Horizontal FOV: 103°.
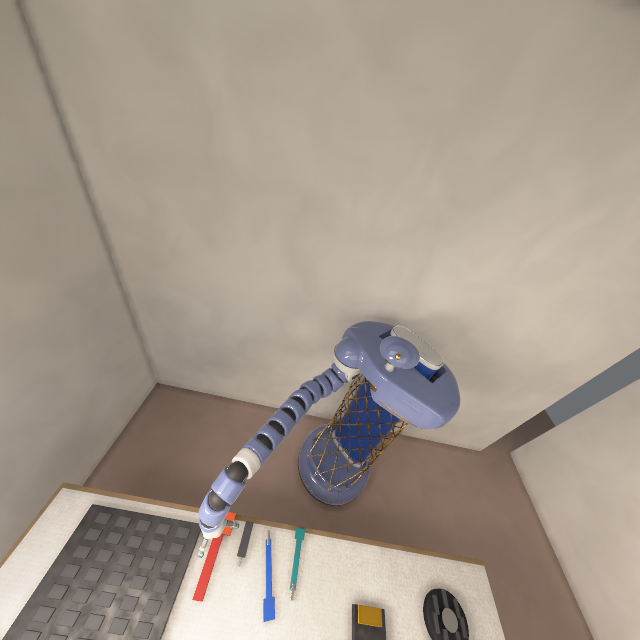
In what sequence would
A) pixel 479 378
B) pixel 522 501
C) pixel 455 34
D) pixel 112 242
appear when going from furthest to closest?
1. pixel 522 501
2. pixel 479 378
3. pixel 112 242
4. pixel 455 34

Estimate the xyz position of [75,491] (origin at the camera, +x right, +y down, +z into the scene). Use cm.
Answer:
(-109.6, 76.9, 112.6)

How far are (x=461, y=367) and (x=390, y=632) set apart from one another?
1.40 metres

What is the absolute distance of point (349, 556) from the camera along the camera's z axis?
1157 millimetres

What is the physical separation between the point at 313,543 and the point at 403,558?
43.8cm

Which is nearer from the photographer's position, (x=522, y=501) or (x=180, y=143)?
(x=180, y=143)

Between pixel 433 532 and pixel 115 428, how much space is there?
2.54 meters

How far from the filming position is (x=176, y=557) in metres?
1.02

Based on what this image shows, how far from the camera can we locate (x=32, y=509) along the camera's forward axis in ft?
4.48

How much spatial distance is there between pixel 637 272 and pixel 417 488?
2.02 meters

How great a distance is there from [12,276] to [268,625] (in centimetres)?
171.7

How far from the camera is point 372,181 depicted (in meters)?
1.10

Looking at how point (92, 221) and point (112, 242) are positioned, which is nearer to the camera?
point (92, 221)

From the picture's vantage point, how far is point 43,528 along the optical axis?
1023mm

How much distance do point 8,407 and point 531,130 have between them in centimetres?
245.7

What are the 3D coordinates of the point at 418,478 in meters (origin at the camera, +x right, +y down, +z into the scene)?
(0.858, 1.381, 2.188)

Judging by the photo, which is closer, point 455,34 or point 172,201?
point 455,34

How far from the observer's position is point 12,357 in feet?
3.60

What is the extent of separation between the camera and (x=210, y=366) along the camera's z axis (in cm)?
208.4

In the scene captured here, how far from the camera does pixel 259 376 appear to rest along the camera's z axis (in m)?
2.10

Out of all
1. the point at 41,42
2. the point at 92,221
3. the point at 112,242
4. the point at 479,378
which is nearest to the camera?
the point at 41,42

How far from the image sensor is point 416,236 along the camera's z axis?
123.0cm

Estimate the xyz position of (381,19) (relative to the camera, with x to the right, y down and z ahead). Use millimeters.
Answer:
(197, -963, 805)
